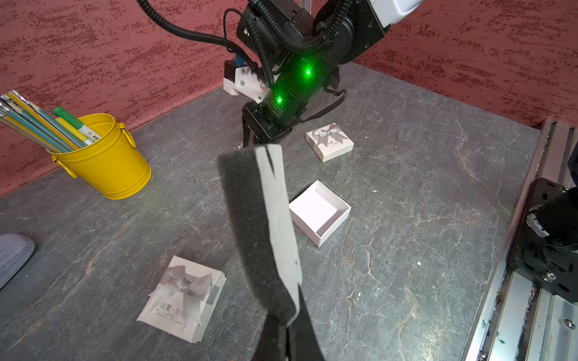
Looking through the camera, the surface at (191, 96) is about 0.59m away.
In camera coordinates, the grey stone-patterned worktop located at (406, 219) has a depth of 0.34m.
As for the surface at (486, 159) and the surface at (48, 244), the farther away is the surface at (486, 159).
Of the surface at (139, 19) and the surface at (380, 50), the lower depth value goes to the surface at (139, 19).
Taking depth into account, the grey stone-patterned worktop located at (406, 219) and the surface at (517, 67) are 0.45m apart.
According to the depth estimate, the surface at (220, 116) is 0.52m from the camera.
